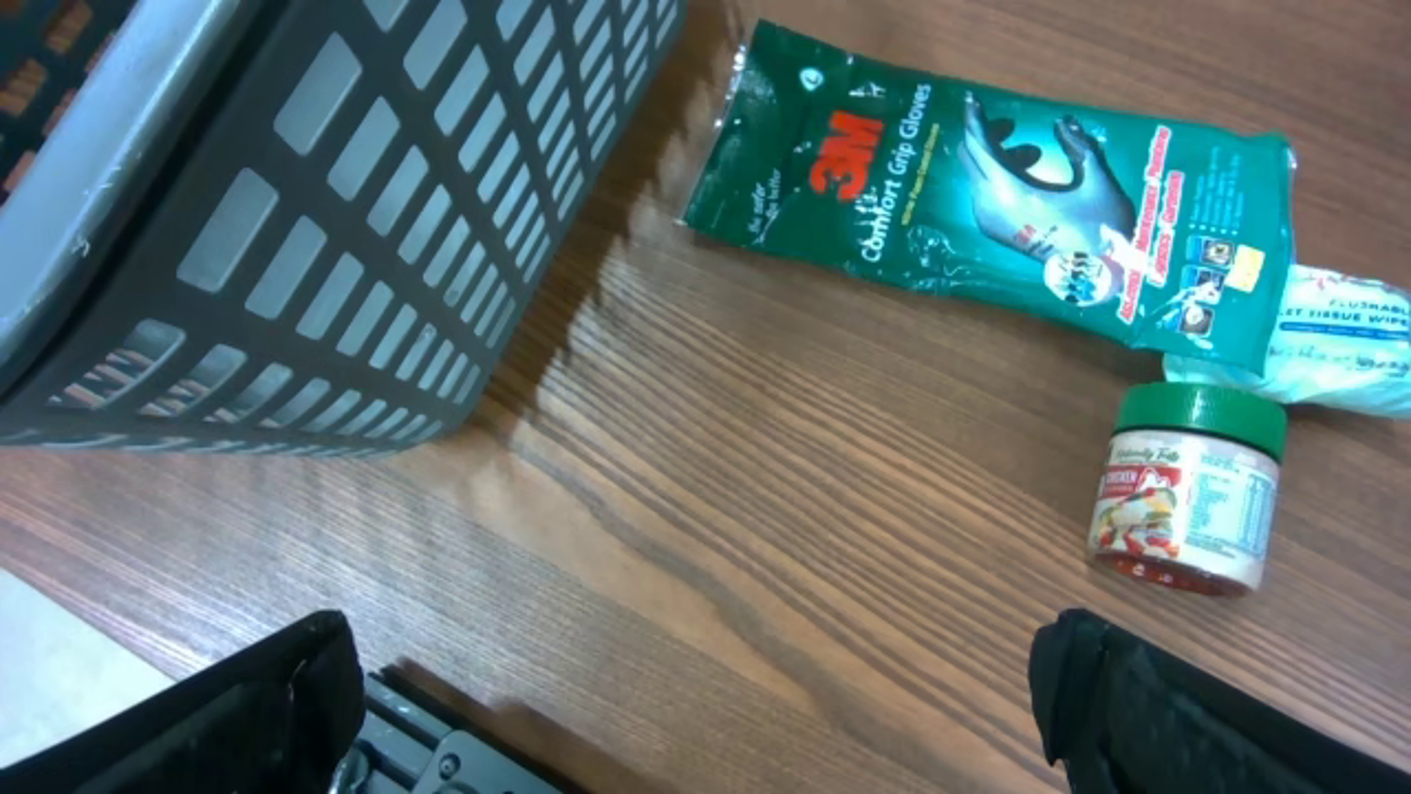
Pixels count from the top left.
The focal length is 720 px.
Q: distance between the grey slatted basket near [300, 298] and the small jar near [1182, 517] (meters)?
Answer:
They're about 0.341 m apart.
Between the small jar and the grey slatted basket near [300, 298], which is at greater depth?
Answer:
That's the small jar.
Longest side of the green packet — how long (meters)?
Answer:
I'd put the green packet at 0.295 m.
